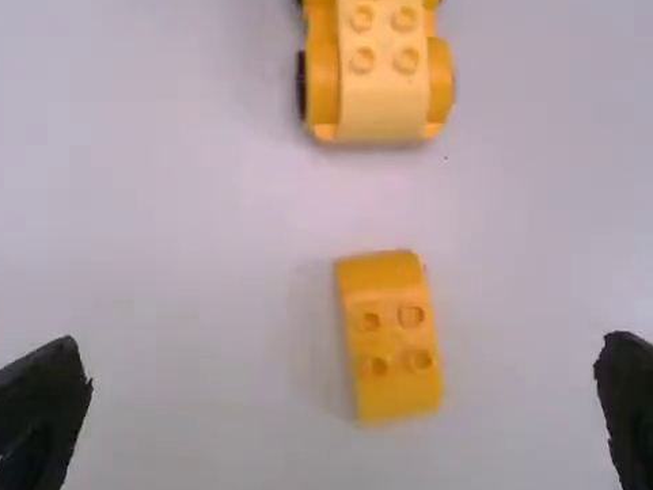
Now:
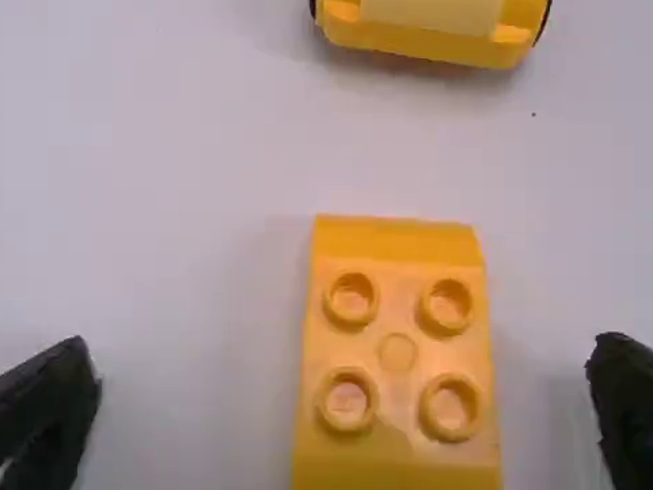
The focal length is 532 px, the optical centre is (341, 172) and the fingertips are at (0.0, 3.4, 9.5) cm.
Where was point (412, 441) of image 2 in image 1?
[405, 375]
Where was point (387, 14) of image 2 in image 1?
[356, 134]
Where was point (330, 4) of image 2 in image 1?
[319, 127]
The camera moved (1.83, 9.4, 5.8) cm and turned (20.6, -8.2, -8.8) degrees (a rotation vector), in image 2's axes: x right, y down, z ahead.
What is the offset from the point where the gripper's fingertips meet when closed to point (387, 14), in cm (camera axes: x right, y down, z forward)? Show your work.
In image 1: (356, 134)
Lens distortion: small
Without the rotation = (356, 134) rotated by (-20.6, 8.2, 8.8) degrees = (426, 339)
Shift in y = 339 - 14 = 325 px
Pixels from centre = 339 - 172 = 167 px
Depth = (focal length * move down - pixels from centre * move ahead) / shift = (532 * 9.4 - 167 * 5.8) / 325 = (5000.8 - 968.6) / 325 = 4032.2 / 325 = 12.4 cm
Right of the camera = (x - centre x) * depth / focal length = (387 - 341) * 12.4 / 532 = 1.1 cm
Down from the camera = (y - centre y) * depth / focal length = (14 - 172) * 12.4 / 532 = -3.7 cm
From the fingertips = (right, down, depth) - fingertips = (1.1, -3.7, 12.4) - (0.0, 3.4, 9.5) = (1.1, -7.1, 2.9) cm
Would closing now pinch that exact spot? no
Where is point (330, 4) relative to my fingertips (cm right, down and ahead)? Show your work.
In image 1: (319, 127)
Lens distortion: small
Without the rotation = (319, 127) rotated by (-20.6, 8.2, 8.8) degrees = (389, 325)
Shift in y = 325 - 4 = 321 px
Pixels from centre = 325 - 172 = 153 px
Depth = (focal length * move down - pixels from centre * move ahead) / shift = (532 * 9.4 - 153 * 5.8) / 321 = (5000.8 - 887.4) / 321 = 4113.4 / 321 = 12.8 cm
Right of the camera = (x - centre x) * depth / focal length = (330 - 341) * 12.8 / 532 = -0.3 cm
Down from the camera = (y - centre y) * depth / focal length = (4 - 172) * 12.8 / 532 = -4.0 cm
From the fingertips = (right, down, depth) - fingertips = (-0.3, -4.0, 12.8) - (0.0, 3.4, 9.5) = (-0.3, -7.4, 3.3) cm
Would closing now pinch that exact spot? no
